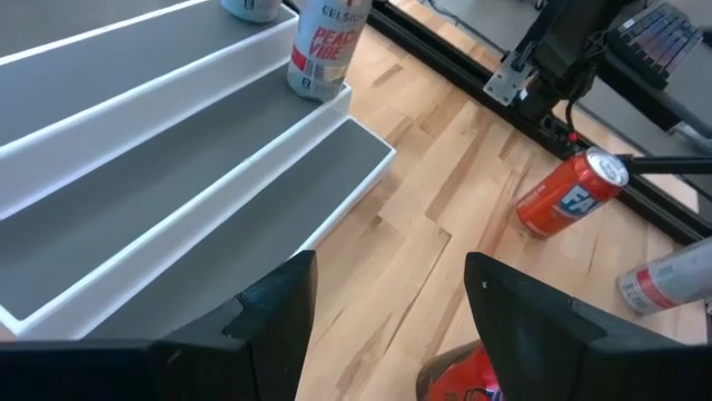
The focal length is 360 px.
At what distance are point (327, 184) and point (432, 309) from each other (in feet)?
0.55

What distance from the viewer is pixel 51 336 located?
0.22 m

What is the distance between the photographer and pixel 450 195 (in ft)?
1.55

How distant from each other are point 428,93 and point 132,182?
449 mm

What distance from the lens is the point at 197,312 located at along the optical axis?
0.27 m

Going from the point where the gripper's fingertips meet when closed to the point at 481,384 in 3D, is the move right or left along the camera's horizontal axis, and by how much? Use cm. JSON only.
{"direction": "right", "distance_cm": 7.2}

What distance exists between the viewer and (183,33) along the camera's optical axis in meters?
0.31

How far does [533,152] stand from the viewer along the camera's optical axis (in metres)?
0.58

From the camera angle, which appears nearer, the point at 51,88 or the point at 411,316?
the point at 51,88

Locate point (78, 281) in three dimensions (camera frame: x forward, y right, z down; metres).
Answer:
(0.223, -0.176, 0.048)

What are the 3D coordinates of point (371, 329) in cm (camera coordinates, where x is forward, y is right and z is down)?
(34.4, 1.1, 11.9)

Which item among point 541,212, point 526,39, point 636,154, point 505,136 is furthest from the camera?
point 526,39

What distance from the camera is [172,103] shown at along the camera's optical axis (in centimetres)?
29.6

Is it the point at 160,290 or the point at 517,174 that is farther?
the point at 517,174

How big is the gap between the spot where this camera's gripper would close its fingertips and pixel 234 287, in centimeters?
21.5

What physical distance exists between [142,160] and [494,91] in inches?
20.84

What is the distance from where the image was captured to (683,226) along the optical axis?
0.57m

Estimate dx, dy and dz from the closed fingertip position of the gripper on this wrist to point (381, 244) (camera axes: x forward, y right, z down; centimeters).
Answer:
(28.8, 1.4, 2.5)

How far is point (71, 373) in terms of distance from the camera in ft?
0.12

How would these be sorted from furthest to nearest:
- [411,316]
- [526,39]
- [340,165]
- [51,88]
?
1. [526,39]
2. [340,165]
3. [411,316]
4. [51,88]

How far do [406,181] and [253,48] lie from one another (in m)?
0.23

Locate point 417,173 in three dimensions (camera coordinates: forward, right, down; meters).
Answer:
(0.474, 0.077, -0.040)

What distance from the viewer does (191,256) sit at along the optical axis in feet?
0.95

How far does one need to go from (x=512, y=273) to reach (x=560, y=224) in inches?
16.39

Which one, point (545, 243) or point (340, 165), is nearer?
point (340, 165)

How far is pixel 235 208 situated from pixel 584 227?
48.4 cm

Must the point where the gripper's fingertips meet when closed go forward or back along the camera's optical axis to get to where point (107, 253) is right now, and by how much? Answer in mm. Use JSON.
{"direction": "forward", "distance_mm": 128}
